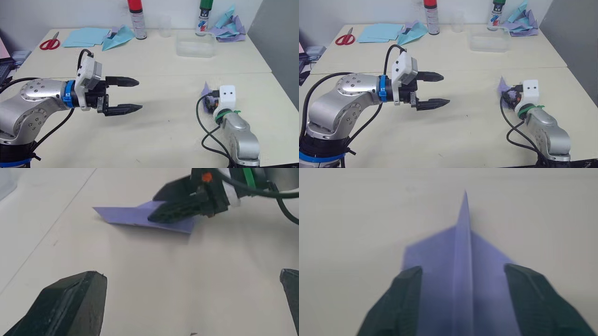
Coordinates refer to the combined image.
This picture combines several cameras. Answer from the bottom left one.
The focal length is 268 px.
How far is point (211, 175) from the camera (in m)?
0.279
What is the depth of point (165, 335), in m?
0.250
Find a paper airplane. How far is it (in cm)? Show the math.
Position in the image: (130, 215)
Edges: (143, 226), (146, 202)
Apparent size = sqrt((146 - 143)^2 + (226 - 202)^2) = 24 px
Physical size ≈ 3.3 cm
Distance from the camera = focal length * physical size / apparent size = 268 * 3.3 / 24 = 36.9 cm
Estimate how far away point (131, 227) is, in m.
0.365
